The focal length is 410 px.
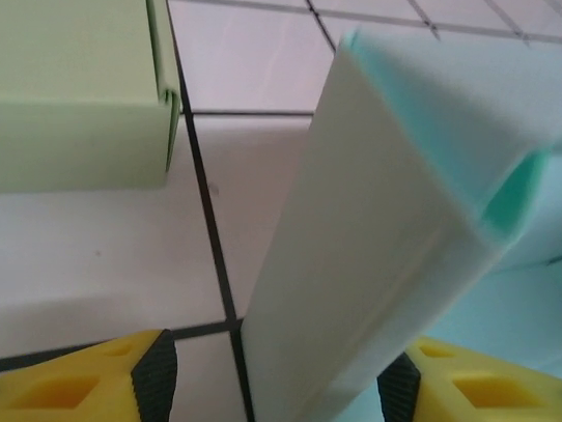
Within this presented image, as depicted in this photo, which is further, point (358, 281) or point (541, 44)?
point (541, 44)

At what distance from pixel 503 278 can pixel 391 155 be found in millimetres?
154

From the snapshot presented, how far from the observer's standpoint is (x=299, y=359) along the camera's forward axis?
8.9 centimetres

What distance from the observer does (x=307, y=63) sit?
0.236 meters

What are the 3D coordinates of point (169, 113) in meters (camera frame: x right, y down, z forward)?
(-0.037, -0.032, 0.133)

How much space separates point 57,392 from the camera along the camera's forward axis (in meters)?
0.071

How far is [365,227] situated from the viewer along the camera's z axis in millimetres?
63

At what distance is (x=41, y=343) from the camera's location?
0.117m

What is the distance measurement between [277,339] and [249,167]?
0.305 feet

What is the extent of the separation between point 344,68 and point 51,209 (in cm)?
12.0

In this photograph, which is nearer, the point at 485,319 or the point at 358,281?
the point at 358,281

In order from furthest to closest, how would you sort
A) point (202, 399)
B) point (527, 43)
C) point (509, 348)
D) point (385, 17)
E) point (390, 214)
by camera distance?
1. point (527, 43)
2. point (385, 17)
3. point (509, 348)
4. point (202, 399)
5. point (390, 214)

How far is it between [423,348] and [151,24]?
145 millimetres

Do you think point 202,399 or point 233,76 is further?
point 233,76

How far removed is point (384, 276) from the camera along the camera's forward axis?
0.058m

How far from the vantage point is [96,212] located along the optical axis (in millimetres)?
146

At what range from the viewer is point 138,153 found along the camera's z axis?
0.143m

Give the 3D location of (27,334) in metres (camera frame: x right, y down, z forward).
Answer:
(-0.074, 0.036, 0.118)

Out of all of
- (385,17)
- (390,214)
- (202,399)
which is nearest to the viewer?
(390,214)

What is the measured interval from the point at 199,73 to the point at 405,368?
17.4 cm

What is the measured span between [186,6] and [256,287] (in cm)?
19.2

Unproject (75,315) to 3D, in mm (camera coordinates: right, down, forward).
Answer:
(-63, 32, 124)

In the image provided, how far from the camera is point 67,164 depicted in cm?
13.8
